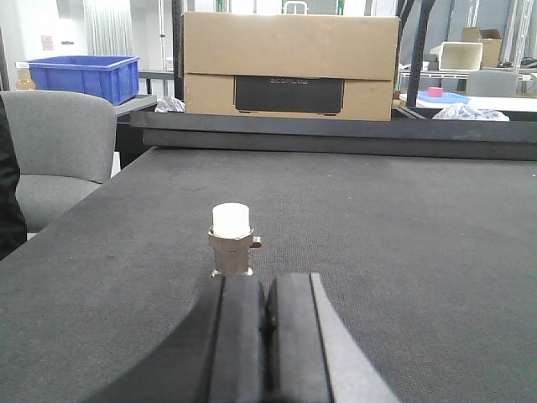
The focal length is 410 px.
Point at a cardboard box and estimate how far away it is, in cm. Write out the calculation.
Location: (289, 64)
Edge pixels: (184, 64), (395, 69)
Apparent span = sqrt((395 - 184)^2 + (69 - 64)^2) = 211 px
Actual span ≈ 44.0 cm
Distance = focal length * actual span / apparent span = 410 * 44.0 / 211 = 85.5 cm
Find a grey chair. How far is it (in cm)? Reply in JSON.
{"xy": [54, 152], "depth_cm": 115.1}
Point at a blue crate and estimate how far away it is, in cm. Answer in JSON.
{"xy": [83, 75], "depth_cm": 138.7}
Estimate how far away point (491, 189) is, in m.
0.712
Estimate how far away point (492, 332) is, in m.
0.361
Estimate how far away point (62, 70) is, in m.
1.406
